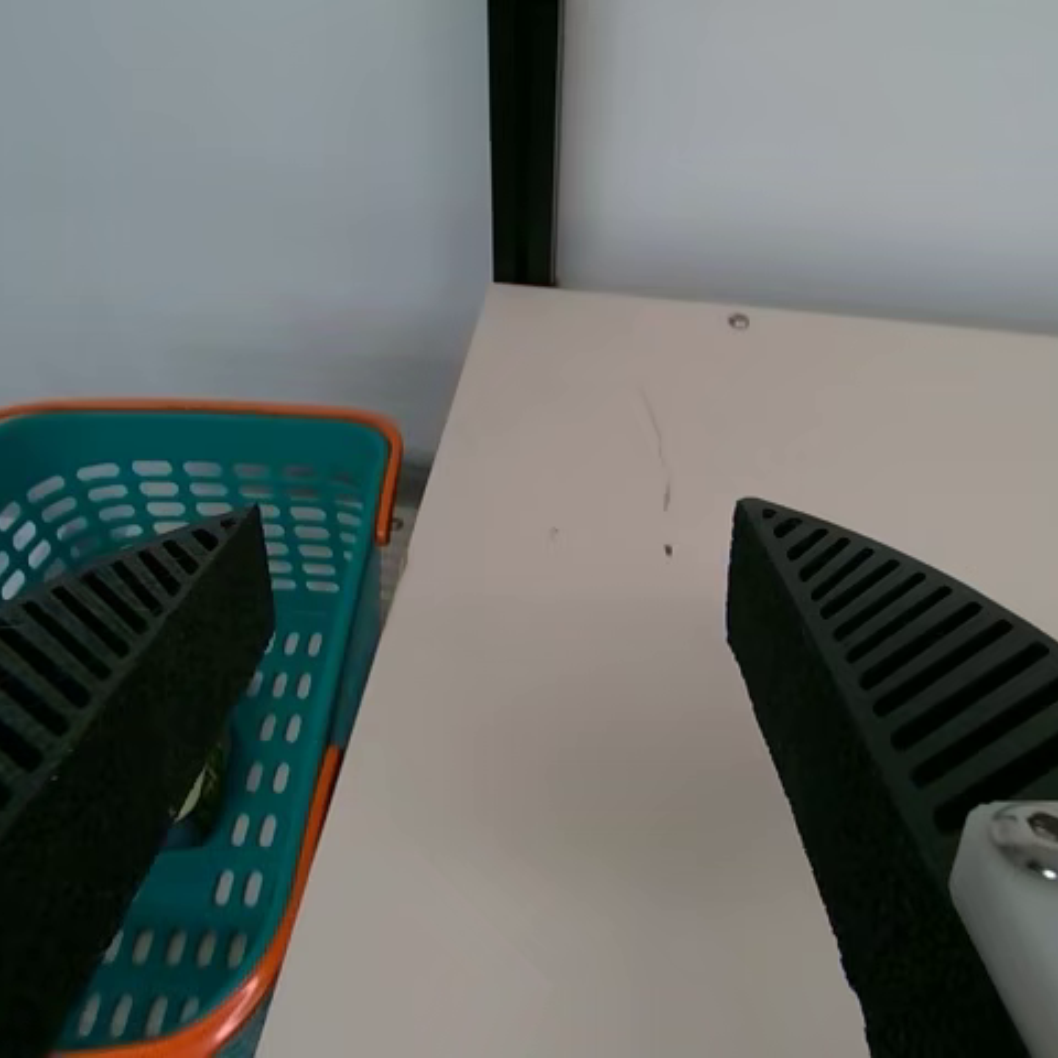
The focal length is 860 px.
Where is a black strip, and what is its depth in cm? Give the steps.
Location: (523, 232)
Edges: (492, 143), (556, 143)
Apparent size = 556 - 492 = 64 px
True size ~ 3.9 cm
Distance = focal length * true size / apparent size = 860 * 3.9 / 64 = 52.4 cm
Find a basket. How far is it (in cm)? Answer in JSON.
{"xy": [49, 486], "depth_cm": 57.2}
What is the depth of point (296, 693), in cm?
62.9
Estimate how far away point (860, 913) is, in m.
0.087
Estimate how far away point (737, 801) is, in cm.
34.6
